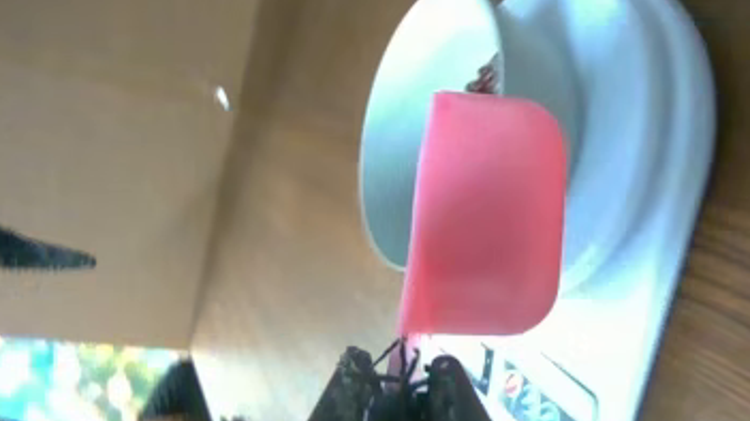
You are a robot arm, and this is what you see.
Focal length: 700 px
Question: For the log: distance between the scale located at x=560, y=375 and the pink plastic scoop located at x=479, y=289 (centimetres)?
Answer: 19.0 centimetres

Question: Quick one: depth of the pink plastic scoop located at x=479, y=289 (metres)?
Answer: 0.109 metres

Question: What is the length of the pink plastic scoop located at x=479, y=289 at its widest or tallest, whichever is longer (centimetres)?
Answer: 4.0 centimetres

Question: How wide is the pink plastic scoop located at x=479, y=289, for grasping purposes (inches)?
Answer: 1.0 inches

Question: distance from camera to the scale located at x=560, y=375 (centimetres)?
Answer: 27.9 centimetres

